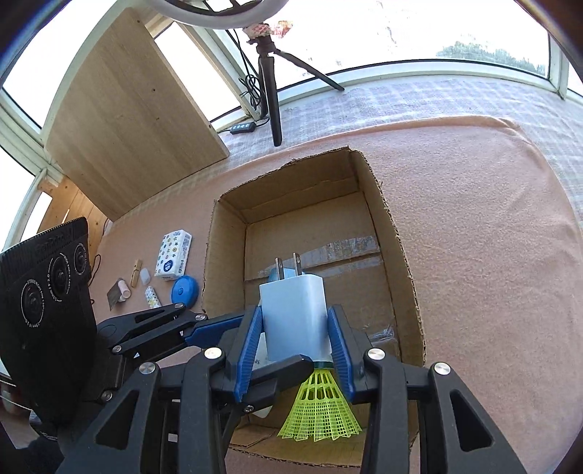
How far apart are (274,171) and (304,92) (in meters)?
0.305

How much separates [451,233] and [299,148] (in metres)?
0.246

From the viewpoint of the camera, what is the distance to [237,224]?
0.888 ft

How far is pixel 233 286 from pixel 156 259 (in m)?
0.233

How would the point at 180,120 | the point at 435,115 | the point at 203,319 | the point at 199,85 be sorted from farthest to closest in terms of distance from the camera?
the point at 199,85
the point at 180,120
the point at 435,115
the point at 203,319

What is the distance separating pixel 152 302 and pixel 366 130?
430mm

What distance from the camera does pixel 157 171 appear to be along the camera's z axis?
1.413ft

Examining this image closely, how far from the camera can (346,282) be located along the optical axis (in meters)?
0.210

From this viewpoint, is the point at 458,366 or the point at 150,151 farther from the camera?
the point at 150,151

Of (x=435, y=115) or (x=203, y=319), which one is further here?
(x=435, y=115)

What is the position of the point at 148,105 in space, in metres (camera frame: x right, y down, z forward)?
(-0.276, -0.282, 0.295)

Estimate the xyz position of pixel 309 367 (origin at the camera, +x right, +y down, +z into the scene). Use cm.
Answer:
(0.8, 5.6, 10.0)

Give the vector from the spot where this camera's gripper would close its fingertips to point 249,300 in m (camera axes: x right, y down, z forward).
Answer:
(-0.050, 0.016, 0.116)

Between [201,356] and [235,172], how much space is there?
1.120ft

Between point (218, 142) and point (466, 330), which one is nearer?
point (466, 330)

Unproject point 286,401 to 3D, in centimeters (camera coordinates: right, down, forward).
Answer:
(-0.6, 14.3, 18.2)

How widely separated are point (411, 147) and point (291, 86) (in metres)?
0.324

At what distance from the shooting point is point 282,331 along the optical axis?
11.9 centimetres

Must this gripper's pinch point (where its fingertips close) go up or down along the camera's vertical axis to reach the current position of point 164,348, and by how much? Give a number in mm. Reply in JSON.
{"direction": "down", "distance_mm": 25}

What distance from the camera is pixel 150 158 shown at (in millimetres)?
401

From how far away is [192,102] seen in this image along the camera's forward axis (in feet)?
1.004

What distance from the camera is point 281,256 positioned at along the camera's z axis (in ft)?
0.818

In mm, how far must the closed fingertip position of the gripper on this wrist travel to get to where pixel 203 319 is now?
60

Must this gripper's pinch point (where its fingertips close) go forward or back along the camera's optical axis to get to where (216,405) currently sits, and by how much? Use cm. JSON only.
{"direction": "back", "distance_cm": 6.8}

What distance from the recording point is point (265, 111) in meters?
0.403

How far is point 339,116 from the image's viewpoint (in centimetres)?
32.8

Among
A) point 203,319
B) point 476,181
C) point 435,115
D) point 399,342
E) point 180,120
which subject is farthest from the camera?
point 180,120
